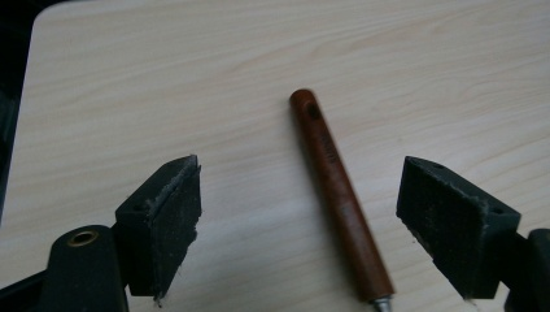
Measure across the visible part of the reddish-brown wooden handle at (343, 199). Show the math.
Actual size: about 1.7 cm
Endpoints: (326, 207), (356, 195)
Size in pixels = sqrt((356 - 326)^2 + (207 - 195)^2) = 32 px
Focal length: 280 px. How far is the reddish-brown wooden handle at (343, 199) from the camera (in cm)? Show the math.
Distance from the camera = focal length * actual size / size in pixels = 280 * 1.7 / 32 = 14.9 cm
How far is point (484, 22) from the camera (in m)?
0.25
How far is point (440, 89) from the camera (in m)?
0.20
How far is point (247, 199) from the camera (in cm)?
15.7
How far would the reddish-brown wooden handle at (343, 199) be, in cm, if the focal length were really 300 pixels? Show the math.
Distance from the camera = focal length * actual size / size in pixels = 300 * 1.7 / 32 = 15.9 cm
